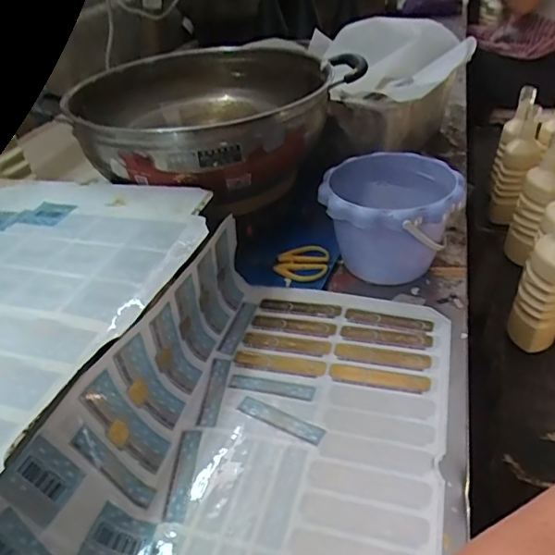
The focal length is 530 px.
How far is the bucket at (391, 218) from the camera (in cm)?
61.9
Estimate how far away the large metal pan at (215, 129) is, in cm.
67.0
